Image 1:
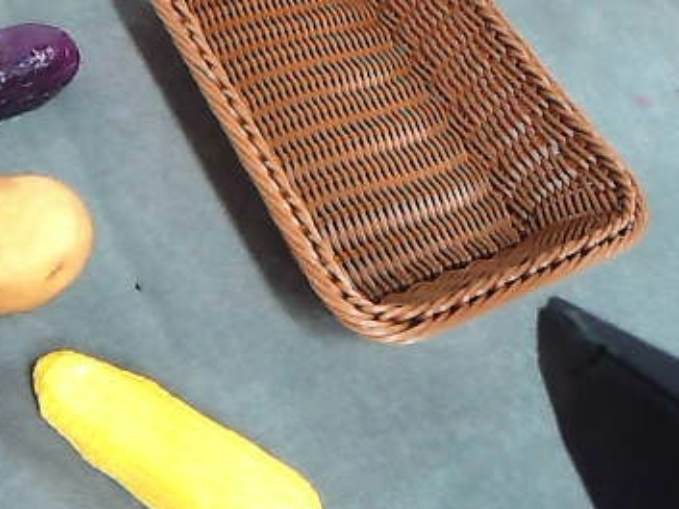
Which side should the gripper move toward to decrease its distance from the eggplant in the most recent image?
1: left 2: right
1: left
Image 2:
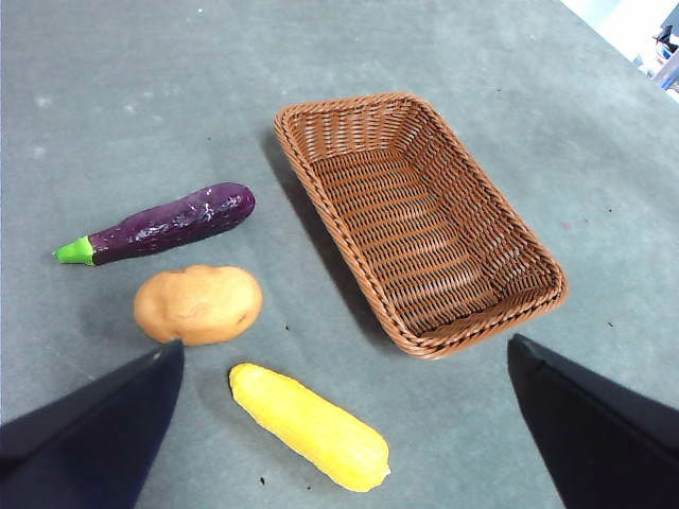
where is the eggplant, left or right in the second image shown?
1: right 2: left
2: left
